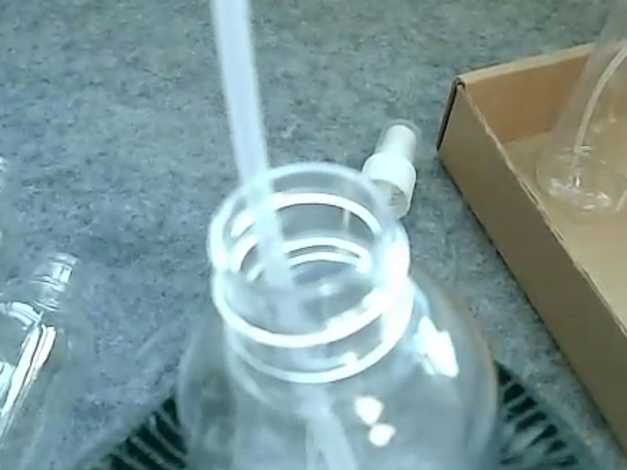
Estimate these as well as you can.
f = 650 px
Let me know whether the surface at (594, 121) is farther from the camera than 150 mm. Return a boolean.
True
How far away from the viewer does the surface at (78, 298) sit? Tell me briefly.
Somewhere near 236 mm.
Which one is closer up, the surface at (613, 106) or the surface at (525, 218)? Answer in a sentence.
That's the surface at (525, 218).
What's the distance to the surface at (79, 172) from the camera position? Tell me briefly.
Somewhere near 273 mm.
